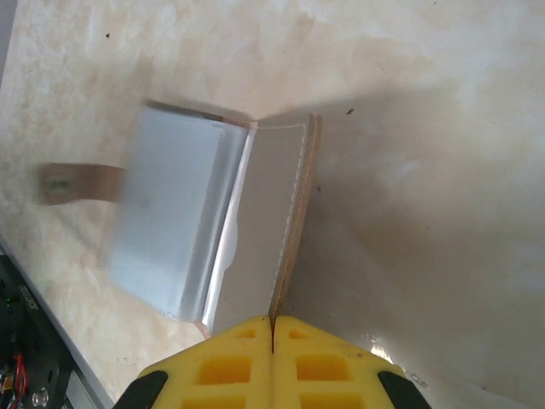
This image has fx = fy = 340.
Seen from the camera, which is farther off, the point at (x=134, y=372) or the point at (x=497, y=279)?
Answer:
Of the point at (x=134, y=372) and the point at (x=497, y=279), the one farther from the camera is the point at (x=134, y=372).
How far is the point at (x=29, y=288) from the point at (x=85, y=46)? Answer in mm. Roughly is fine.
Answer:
Straight-line distance, the point at (x=29, y=288) to the point at (x=85, y=46): 229mm.
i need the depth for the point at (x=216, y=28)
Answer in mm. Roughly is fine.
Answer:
In camera coordinates, the point at (x=216, y=28) has a depth of 181mm.
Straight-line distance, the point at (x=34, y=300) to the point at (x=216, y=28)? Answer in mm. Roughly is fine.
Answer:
The distance separating the point at (x=34, y=300) and the point at (x=216, y=28) is roughly 288mm.
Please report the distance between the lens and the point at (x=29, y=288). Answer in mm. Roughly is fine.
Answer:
From where the picture was taken, the point at (x=29, y=288) is about 316mm away.
